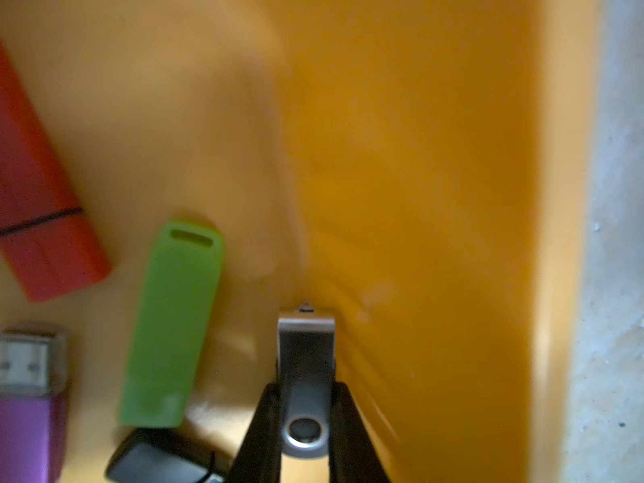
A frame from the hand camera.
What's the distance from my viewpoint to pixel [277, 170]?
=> Around 3.1 inches
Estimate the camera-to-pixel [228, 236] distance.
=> Around 3.1 inches
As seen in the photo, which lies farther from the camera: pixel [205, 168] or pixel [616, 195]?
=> Pixel [616, 195]
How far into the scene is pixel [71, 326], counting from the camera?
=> Around 2.9 inches
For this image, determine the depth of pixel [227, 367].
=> Around 3.5 inches
